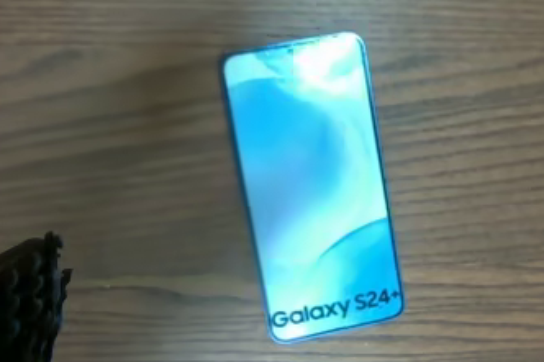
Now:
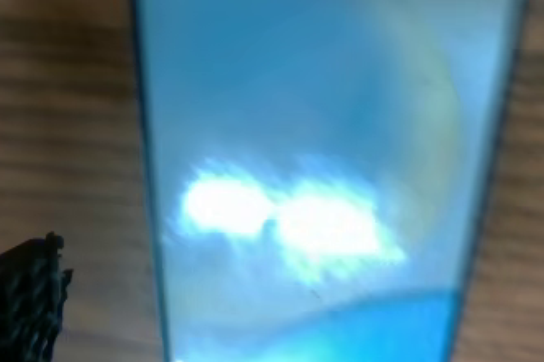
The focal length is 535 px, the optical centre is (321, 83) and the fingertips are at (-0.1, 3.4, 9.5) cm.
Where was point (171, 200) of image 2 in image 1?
[258, 217]
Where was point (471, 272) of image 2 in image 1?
[392, 214]
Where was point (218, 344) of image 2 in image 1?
[288, 284]
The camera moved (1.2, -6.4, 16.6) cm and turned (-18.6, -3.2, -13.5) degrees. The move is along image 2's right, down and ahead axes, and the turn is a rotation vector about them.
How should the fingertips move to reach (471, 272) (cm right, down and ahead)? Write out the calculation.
Same point in image 1: (392, 214)
Lens distortion: small
Without the rotation = (392, 214) rotated by (18.6, 3.2, 13.5) degrees = (408, 56)
Disparity in y = 56 − 272 = -216 px
Pixels from centre = 56 − 83 = -27 px
Depth = (focal length × move down − pixels from centre × move ahead) / disparity = (535 × (-6.4) − (-27) × 16.6) / (-216) = (-3424 − (-448.2)) / (-216) = -2975.8 / (-216) = 13.8 cm
Right of the camera = (x − centre x) × depth / focal length = (471 − 321) × 13.8 / 535 = 3.9 cm
Down from the camera = (y − centre y) × depth / focal length = (272 − 83) × 13.8 / 535 = 4.9 cm
Offset = (right, down, depth) − fingertips = (3.9, 4.9, 13.8) − (-0.1, 3.4, 9.5) = (4.0, 1.5, 4.3) cm
Between the fingers? no
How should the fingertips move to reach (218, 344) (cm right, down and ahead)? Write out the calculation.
Same point in image 1: (288, 284)
Lens distortion: small
Without the rotation = (288, 284) rotated by (18.6, 3.2, 13.5) degrees = (296, 94)
Disparity in y = 94 − 344 = -250 px
Pixels from centre = 94 − 83 = 11 px
Depth = (focal length × move down − pixels from centre × move ahead) / disparity = (535 × (-6.4) − 11 × 16.6) / (-250) = (-3424 − 182.6) / (-250) = -3606.6 / (-250) = 14.4 cm
Right of the camera = (x − centre x) × depth / focal length = (218 − 321) × 14.4 / 535 = -2.8 cm
Down from the camera = (y − centre y) × depth / focal length = (344 − 83) × 14.4 / 535 = 7.0 cm
Offset = (right, down, depth) − fingertips = (-2.8, 7.0, 14.4) − (-0.1, 3.4, 9.5) = (-2.7, 3.6, 4.9) cm
Between the fingers? no
